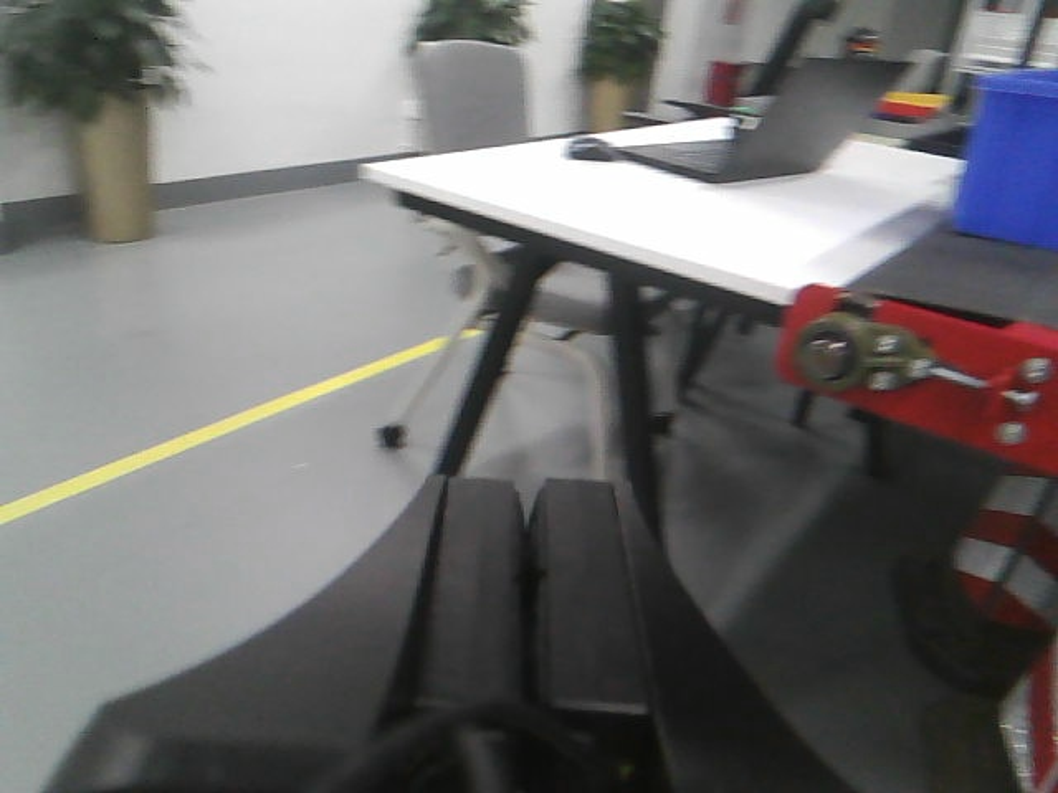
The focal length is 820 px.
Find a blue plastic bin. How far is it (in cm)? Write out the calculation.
Pixel: (1009, 190)
Endpoints: (1005, 73), (1005, 238)
Size in pixels = 238 - 73 = 165 px
True size ≈ 18.3 cm
Depth = focal length * true size / size in pixels = 820 * 18.3 / 165 = 90.9 cm
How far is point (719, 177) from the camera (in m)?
1.275
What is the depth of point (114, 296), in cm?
253.3
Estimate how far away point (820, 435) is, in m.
2.145
